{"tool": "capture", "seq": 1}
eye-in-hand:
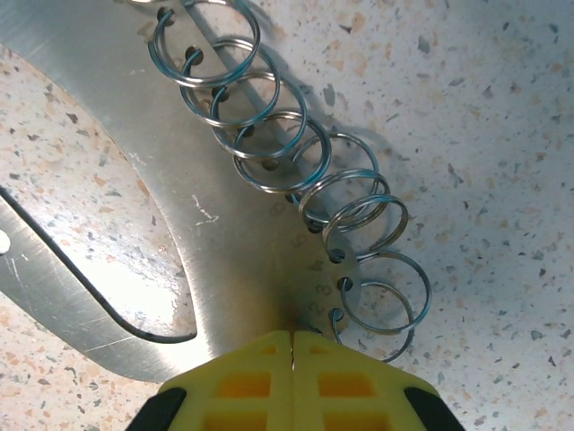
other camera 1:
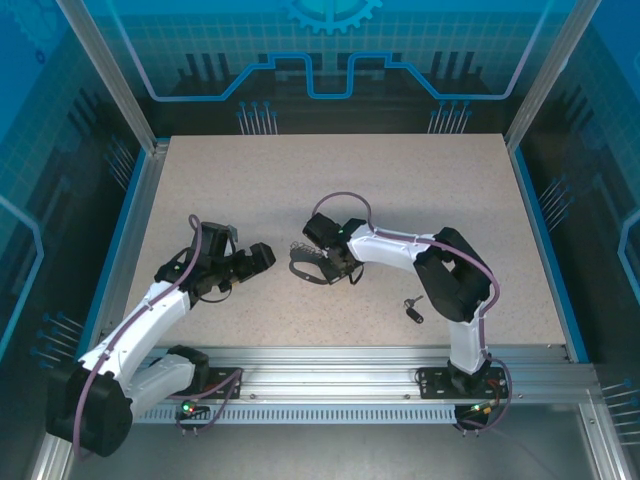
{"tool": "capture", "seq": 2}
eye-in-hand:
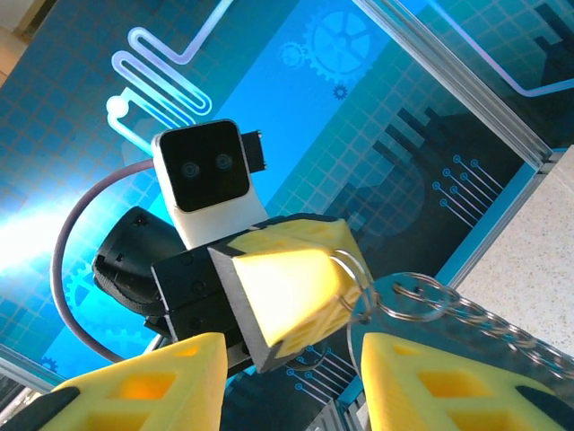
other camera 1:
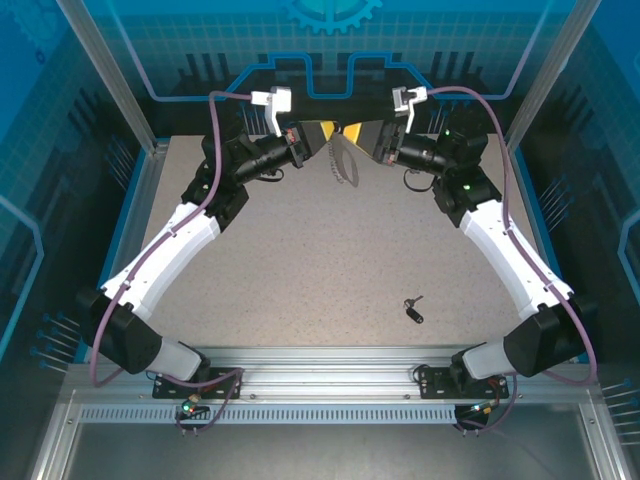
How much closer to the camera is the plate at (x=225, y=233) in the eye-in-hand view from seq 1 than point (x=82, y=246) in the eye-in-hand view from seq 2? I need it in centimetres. 61.5 cm
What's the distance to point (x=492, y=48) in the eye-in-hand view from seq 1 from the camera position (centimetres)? 8.7 cm
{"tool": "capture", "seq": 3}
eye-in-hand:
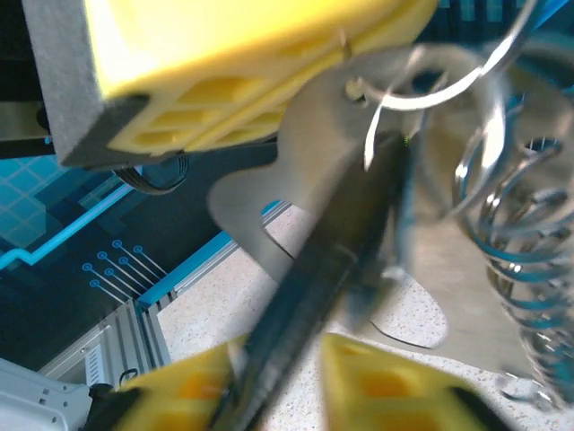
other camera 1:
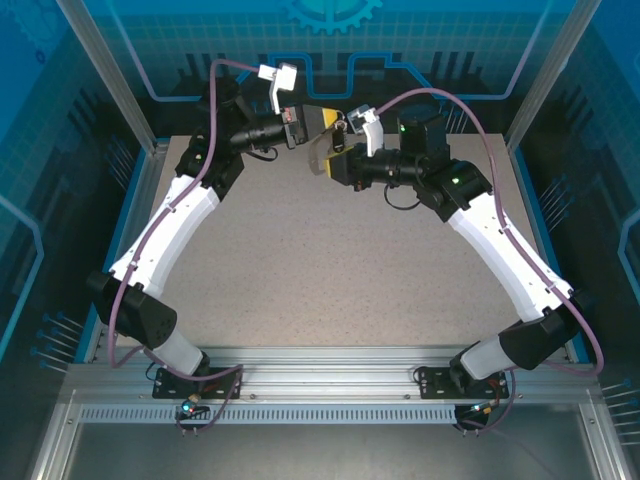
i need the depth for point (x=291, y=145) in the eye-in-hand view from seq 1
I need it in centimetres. 8.7 cm
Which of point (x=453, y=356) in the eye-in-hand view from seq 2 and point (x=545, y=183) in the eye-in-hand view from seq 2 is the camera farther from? point (x=545, y=183) in the eye-in-hand view from seq 2
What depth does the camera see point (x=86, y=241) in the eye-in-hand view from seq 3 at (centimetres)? 67.1 cm
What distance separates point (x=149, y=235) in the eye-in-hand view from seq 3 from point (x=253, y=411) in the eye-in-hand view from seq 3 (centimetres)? 72.7 cm
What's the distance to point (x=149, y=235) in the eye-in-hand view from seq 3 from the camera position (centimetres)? 73.0 cm
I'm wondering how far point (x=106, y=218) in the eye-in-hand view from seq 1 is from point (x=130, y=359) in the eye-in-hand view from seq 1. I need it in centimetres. 4.2 cm
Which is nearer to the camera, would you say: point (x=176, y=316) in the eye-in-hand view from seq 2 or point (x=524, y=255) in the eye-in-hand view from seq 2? point (x=176, y=316) in the eye-in-hand view from seq 2
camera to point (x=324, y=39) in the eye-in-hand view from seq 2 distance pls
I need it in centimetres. 70.1 cm
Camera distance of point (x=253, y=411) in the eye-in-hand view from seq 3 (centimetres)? 6.0 cm
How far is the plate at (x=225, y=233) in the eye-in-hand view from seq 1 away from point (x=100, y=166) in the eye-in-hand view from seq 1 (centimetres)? 3.5 cm
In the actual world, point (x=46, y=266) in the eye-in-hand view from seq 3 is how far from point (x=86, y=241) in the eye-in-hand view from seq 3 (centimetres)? 8.2 cm
